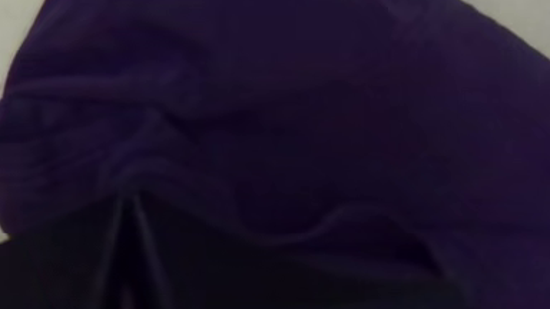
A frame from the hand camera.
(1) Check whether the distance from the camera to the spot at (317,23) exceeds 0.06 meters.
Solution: yep
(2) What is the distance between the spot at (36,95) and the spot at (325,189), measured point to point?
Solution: 0.095 meters
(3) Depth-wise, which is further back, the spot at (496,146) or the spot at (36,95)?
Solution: The farther one is the spot at (496,146).
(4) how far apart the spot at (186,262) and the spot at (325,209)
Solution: It comes to 0.100 meters.
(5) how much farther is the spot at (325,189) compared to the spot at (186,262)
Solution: 0.095 meters.
